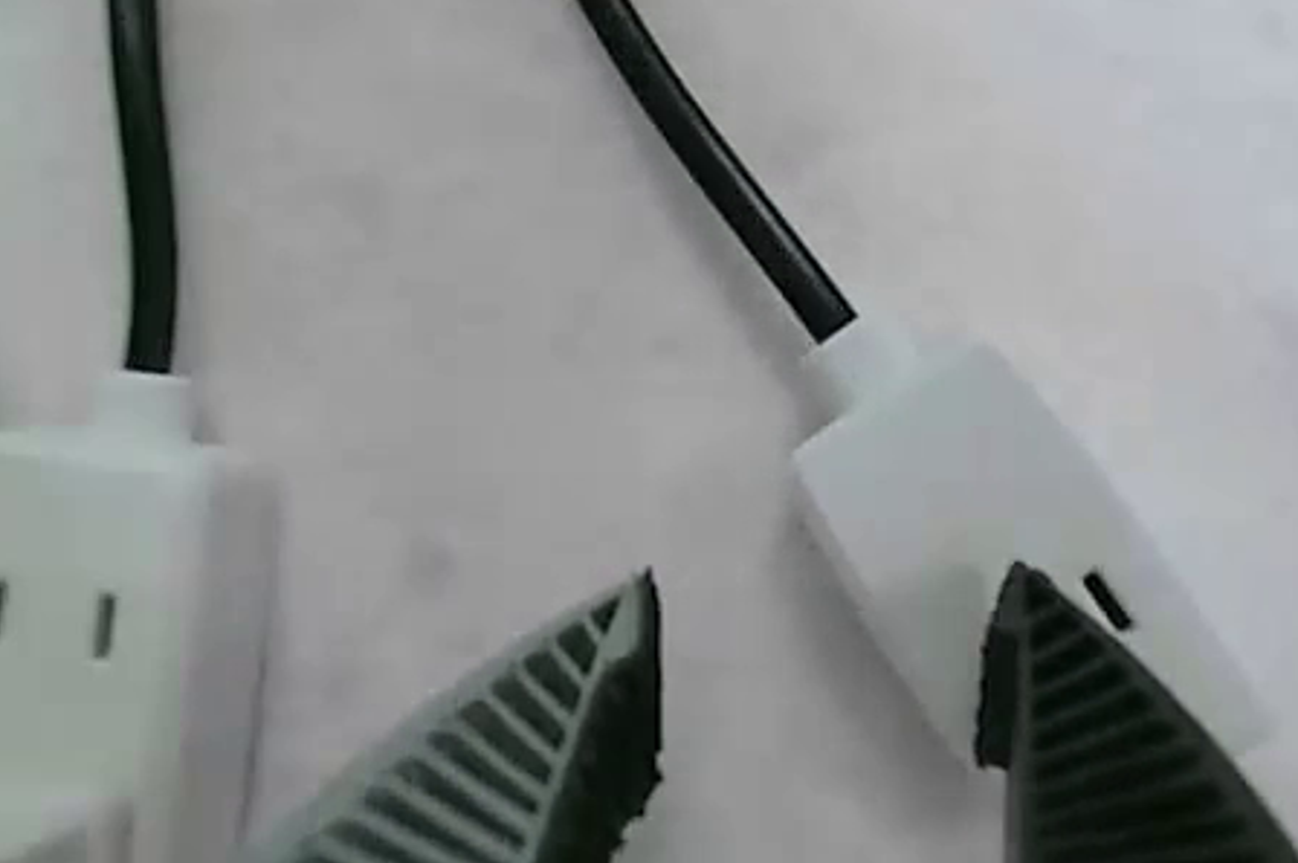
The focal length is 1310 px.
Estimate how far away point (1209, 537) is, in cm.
14.8
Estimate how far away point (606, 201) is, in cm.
15.0
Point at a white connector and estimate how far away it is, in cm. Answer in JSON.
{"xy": [940, 479], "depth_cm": 14.0}
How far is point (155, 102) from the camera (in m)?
0.150
